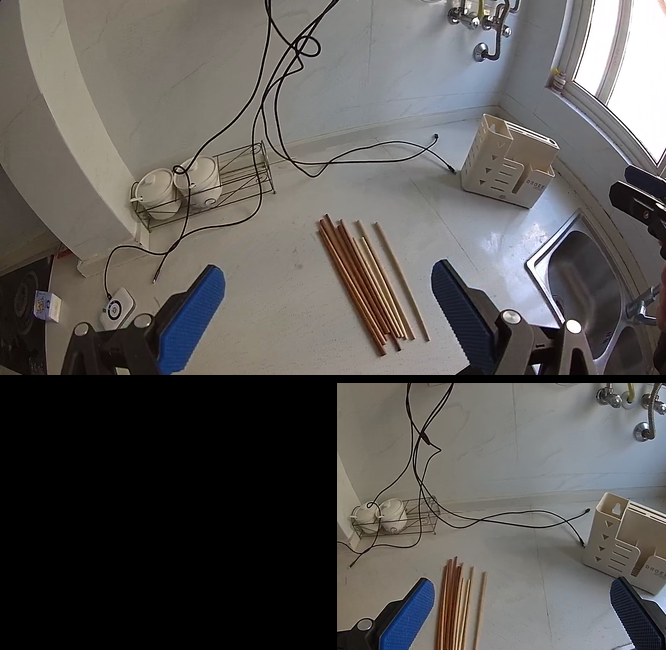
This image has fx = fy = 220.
> How far from the camera would you say pixel (413, 553) is (mm)?
585
> I want the one farther from the camera, pixel (599, 594) or pixel (533, 503).
pixel (533, 503)
> farther from camera: pixel (441, 458) than pixel (531, 578)? Return a boolean.
True
> I want to know how far pixel (413, 553) is from pixel (533, 503). I need it in mm.
394
